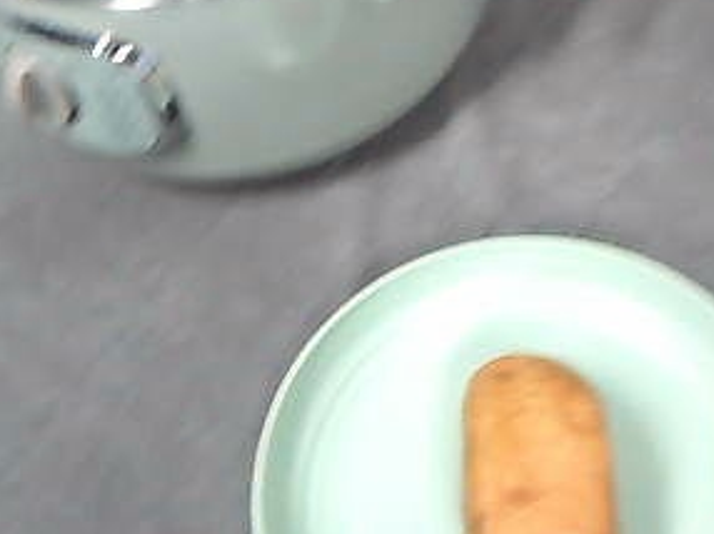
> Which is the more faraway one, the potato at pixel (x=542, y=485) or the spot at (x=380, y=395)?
The spot at (x=380, y=395).
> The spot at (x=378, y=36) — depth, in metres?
0.458 m.
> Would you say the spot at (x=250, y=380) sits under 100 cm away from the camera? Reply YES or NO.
YES.
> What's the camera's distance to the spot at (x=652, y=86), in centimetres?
52.9 cm.
